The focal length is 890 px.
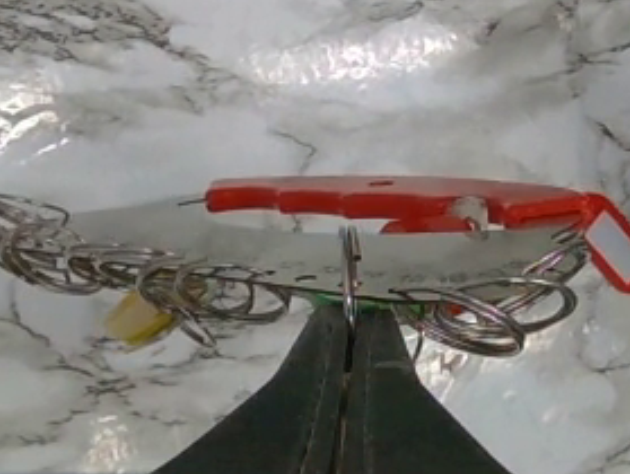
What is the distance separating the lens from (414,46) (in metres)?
0.318

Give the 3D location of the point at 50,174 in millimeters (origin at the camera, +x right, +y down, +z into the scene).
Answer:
(-82, -20, 286)

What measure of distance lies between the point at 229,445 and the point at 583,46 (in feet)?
0.947

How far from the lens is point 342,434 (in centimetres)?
9.3

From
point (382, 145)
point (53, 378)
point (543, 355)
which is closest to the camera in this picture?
point (53, 378)

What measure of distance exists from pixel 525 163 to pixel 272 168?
0.099m

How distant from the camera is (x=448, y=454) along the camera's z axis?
0.086 meters

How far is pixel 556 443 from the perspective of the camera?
1.135 feet

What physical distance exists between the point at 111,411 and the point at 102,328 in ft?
0.091

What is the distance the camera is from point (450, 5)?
0.320 meters

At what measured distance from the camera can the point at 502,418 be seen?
13.33 inches

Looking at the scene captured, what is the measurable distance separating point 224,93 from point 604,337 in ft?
0.585

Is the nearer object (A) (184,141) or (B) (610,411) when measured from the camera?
(A) (184,141)

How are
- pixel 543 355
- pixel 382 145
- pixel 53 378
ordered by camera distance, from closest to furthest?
pixel 53 378 → pixel 382 145 → pixel 543 355

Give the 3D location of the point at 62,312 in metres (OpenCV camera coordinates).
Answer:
(-0.080, 0.024, 0.290)

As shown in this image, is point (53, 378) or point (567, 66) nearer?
point (53, 378)

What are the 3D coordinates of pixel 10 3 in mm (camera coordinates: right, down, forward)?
(-93, -72, 279)

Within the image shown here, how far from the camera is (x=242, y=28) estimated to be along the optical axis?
30.0cm

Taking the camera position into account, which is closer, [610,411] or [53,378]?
[53,378]

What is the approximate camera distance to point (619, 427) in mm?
354

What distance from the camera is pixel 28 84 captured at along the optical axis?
0.283 m

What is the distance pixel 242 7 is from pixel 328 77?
37 millimetres

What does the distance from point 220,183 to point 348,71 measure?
0.061 metres
